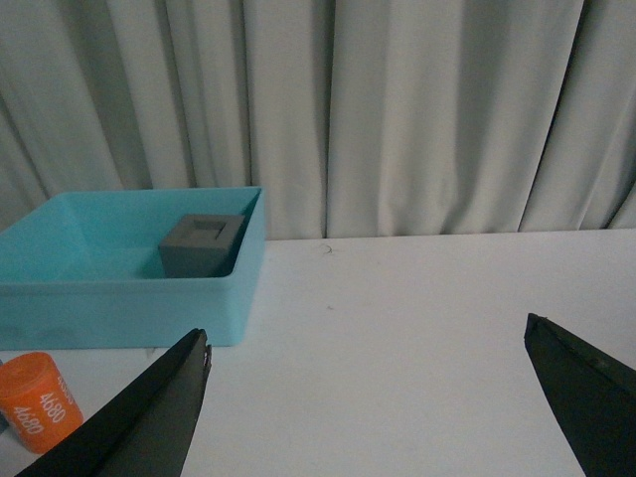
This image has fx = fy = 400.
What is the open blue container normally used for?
holding or storing things
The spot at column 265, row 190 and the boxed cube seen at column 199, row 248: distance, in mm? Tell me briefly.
The distance is about 156 mm.
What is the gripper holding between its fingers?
nothing
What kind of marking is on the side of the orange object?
pale printed lettering
